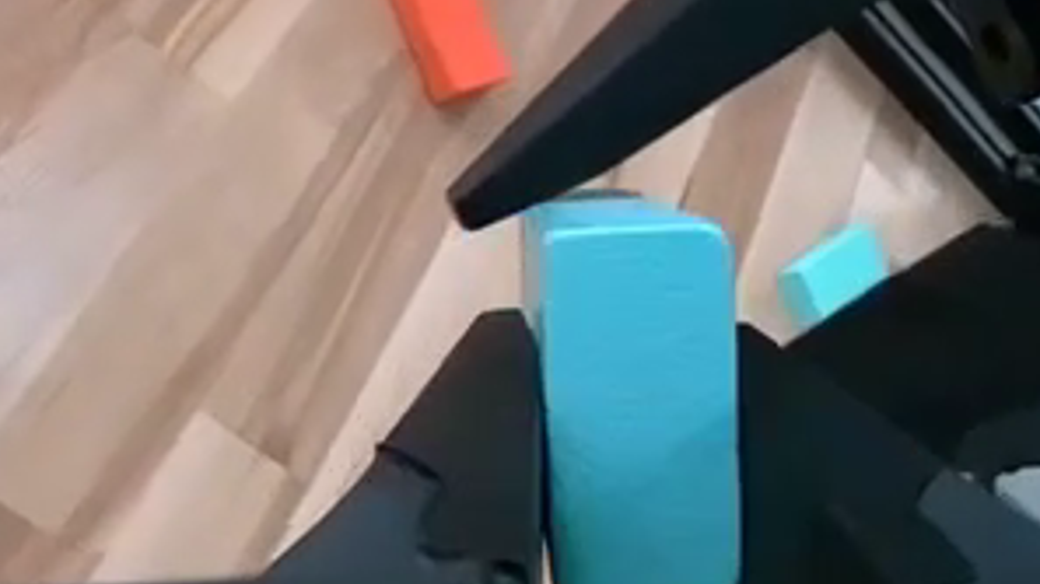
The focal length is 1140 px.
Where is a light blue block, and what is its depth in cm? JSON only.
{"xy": [628, 264], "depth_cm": 9.0}
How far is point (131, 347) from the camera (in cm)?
32.7
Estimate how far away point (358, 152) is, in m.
0.392
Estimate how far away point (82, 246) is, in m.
0.326
